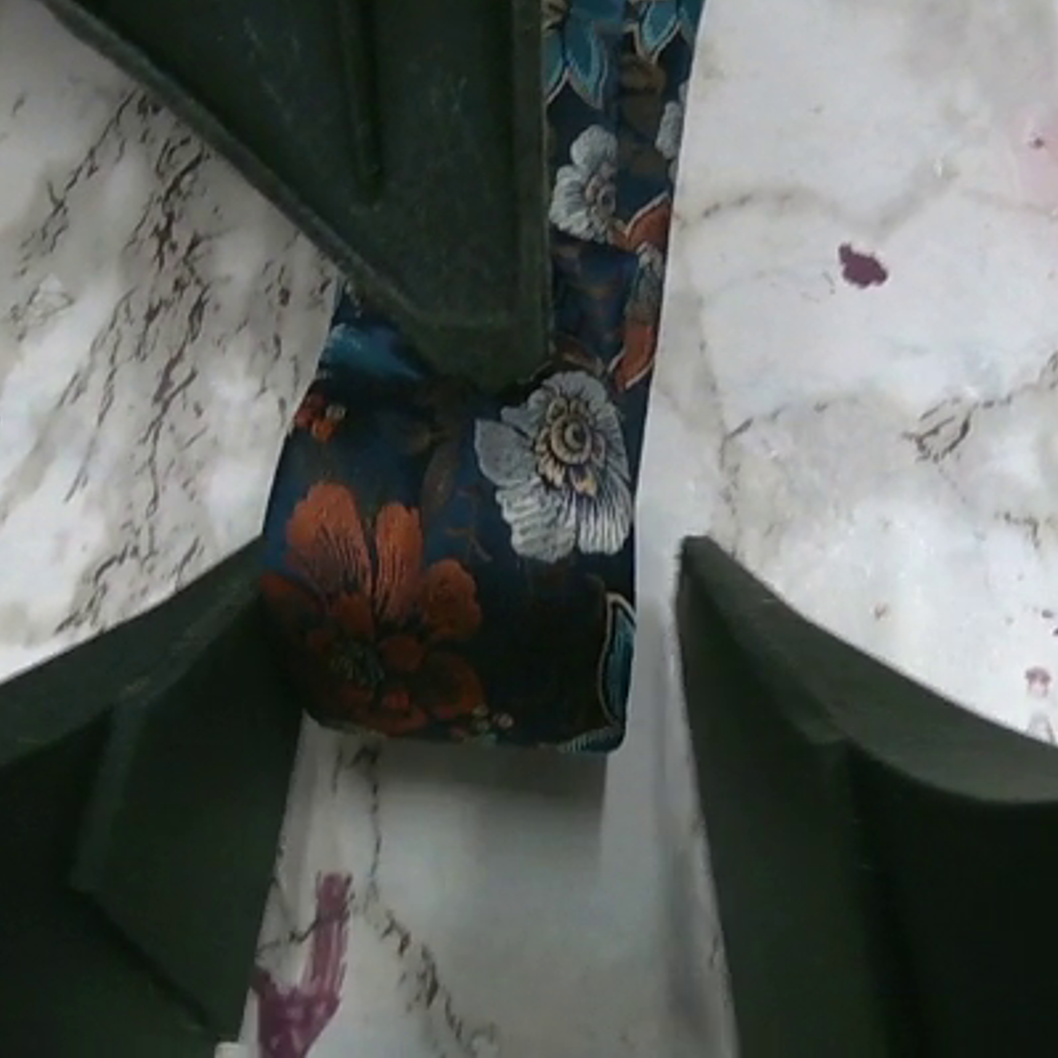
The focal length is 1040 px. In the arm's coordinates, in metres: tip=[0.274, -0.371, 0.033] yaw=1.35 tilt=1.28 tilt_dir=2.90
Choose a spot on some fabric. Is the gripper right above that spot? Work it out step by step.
Fabric: at (452, 560)
Where the gripper would land: (493, 565)
Offset right in the image ≈ -0.006 m
Offset up in the image ≈ -0.010 m
Image right, in the arm's axes = (cos(yaw), sin(yaw)) = (cos(1.35), sin(1.35)) = (0.219, 0.976)
Image up, in the arm's axes = (-sin(yaw), cos(yaw)) = (-0.976, 0.219)
Move = offset right × image right + offset up × image up = -0.006 × (0.219, 0.976) + (-0.010) × (-0.976, 0.219) = (0.008, -0.008) m
Target = tip + move = (0.274, -0.371) + (0.008, -0.008) = (0.282, -0.379) m
Distance to move = √(0.008² + (-0.008)²) = 0.011 m
Lined up (within 0.02 m)? 0.011 < 0.02, so yes
